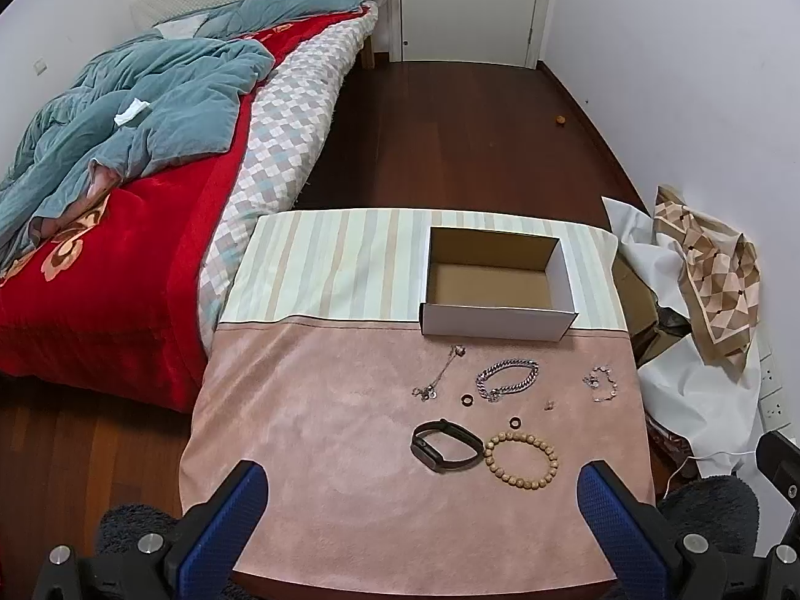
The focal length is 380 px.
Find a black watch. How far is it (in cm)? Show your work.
Pixel: (422, 450)
Endpoints: (412, 453), (479, 438)
Span in pixels = √((479 - 412)² + (453 - 438)²) = 69 px
Actual span ≈ 7.3 cm
Depth = focal length · actual span / span in pixels = 380 · 7.3 / 69 = 40.2 cm
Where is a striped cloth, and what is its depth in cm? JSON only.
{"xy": [357, 264], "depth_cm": 49.9}
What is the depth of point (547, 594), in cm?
32.3
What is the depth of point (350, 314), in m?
0.470
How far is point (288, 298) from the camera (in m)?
0.481
